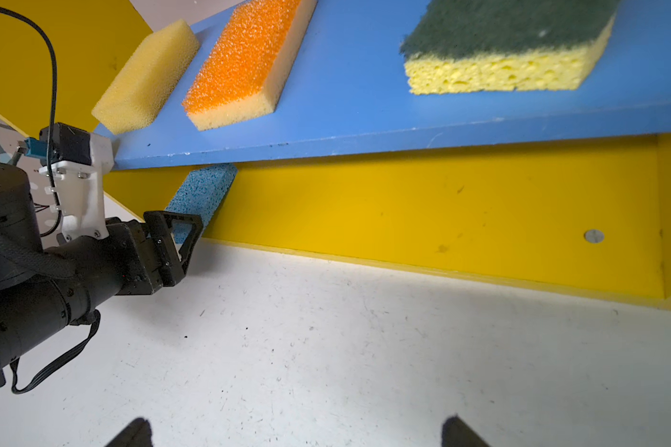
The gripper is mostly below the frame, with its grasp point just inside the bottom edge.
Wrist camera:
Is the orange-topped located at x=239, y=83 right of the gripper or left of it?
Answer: left
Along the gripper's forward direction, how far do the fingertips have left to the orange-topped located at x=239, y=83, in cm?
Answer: approx. 16.4 cm
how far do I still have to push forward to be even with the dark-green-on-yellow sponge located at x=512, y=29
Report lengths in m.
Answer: approx. 0.075 m
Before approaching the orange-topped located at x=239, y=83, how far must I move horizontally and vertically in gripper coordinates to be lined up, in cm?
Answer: left by 3.8 cm and up by 8.6 cm
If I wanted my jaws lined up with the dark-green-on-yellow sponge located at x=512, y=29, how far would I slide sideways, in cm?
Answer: right by 7.7 cm
